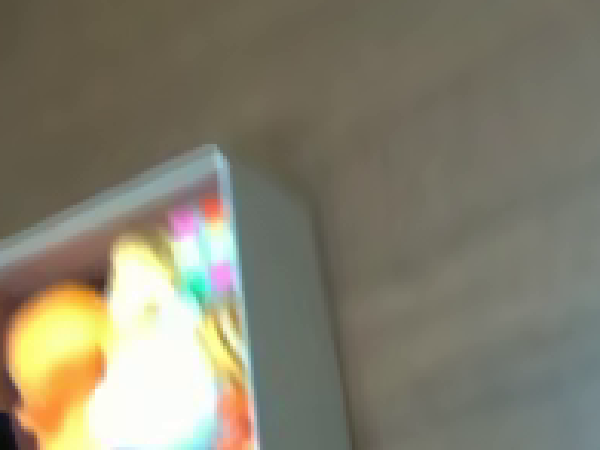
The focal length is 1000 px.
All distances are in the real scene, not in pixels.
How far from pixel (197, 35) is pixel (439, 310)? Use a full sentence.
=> As the crow flies, pixel (439, 310) to pixel (197, 35) is 0.292 m.
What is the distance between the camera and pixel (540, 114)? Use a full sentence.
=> In camera coordinates, pixel (540, 114) has a depth of 0.540 m.
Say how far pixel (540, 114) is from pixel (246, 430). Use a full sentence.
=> The distance of pixel (540, 114) from pixel (246, 430) is about 0.228 m.
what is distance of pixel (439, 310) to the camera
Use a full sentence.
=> From the viewpoint of this photo, pixel (439, 310) is 0.538 m away.
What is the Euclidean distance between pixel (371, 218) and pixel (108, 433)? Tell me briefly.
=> Straight-line distance, pixel (371, 218) to pixel (108, 433): 0.177 m.
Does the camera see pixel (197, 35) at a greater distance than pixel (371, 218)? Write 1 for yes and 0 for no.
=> 1
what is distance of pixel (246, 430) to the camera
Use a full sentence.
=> The range from the camera to pixel (246, 430) is 0.533 m.
